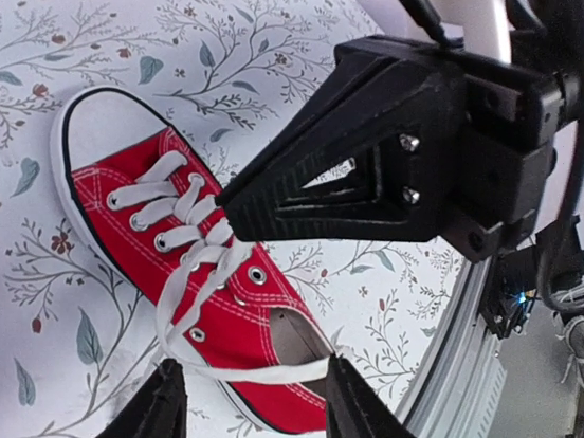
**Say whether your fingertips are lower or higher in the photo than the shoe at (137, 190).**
lower

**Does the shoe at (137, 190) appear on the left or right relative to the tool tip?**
left

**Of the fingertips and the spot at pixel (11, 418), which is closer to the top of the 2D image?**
the fingertips

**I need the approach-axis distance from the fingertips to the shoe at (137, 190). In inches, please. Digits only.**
3.8

